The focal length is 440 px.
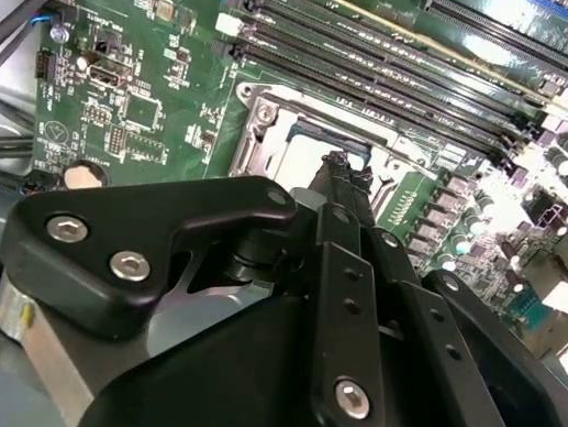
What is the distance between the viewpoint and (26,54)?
0.742 ft

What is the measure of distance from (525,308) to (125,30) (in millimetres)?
270

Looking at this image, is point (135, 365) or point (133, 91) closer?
point (135, 365)

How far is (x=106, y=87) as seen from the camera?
218mm

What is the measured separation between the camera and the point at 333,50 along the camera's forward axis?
19.5cm

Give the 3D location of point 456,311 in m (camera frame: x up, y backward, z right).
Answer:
(-0.024, -0.105, 0.043)

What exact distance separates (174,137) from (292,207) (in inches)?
5.31

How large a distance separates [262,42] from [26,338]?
160 millimetres

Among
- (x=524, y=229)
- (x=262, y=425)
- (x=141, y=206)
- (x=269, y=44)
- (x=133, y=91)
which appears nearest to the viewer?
(x=262, y=425)

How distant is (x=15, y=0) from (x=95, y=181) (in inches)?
3.62

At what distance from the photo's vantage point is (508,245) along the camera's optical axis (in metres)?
0.242

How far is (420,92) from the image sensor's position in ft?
0.662

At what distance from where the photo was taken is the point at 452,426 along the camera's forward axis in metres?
0.065

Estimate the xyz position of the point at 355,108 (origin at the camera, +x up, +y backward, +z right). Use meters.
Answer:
(0.051, -0.209, 0.035)

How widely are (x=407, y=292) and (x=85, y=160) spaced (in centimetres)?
20.2

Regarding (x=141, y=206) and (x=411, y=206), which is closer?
(x=141, y=206)

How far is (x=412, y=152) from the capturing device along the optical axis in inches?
8.66

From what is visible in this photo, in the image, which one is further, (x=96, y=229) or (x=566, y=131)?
(x=566, y=131)

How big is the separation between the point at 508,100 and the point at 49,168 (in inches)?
9.47

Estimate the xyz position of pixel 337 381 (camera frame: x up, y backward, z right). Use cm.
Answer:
(-2.5, -6.4, 0.8)

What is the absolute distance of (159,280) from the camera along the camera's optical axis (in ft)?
0.241

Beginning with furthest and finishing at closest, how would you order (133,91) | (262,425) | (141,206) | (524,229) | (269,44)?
(524,229)
(133,91)
(269,44)
(141,206)
(262,425)

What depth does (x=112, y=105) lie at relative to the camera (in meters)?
0.222
